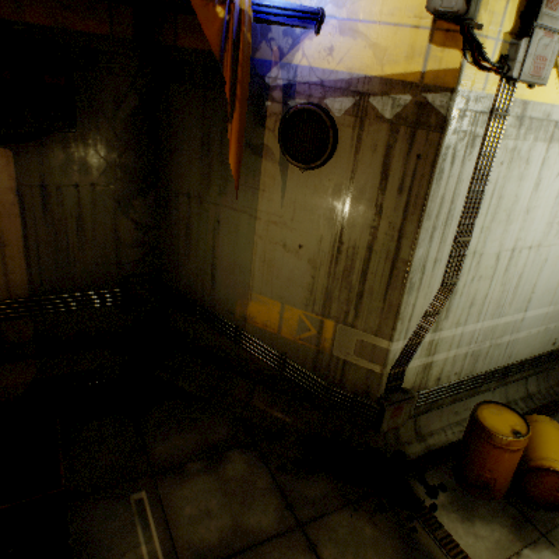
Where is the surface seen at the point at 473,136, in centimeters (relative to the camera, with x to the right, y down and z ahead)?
(232, -172, 513)

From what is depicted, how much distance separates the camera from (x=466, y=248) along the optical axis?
5.94 metres

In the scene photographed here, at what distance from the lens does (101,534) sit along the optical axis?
219 inches

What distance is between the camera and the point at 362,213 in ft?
18.8

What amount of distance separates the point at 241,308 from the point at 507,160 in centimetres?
444

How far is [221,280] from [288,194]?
192 centimetres

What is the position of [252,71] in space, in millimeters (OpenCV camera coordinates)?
(-346, -2726, 5796)

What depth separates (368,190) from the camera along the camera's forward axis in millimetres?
5580

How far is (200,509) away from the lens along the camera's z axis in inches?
234

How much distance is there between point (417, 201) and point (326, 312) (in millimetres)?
2095

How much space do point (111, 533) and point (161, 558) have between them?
0.71 m

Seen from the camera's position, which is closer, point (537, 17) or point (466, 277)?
point (537, 17)

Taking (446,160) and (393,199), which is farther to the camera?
(393,199)

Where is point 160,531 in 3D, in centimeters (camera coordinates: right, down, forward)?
(-143, 304, 565)

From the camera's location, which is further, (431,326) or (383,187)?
(431,326)

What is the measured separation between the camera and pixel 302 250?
634 cm

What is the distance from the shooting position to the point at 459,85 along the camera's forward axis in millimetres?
4708

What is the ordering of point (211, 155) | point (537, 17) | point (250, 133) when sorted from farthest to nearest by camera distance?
point (211, 155) > point (250, 133) > point (537, 17)

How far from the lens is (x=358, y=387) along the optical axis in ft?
21.9

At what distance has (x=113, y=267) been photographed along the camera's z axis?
7.56m

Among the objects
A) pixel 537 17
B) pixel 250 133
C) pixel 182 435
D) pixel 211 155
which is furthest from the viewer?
pixel 182 435

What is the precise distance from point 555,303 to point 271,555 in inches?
249

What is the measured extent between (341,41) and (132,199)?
13.1ft
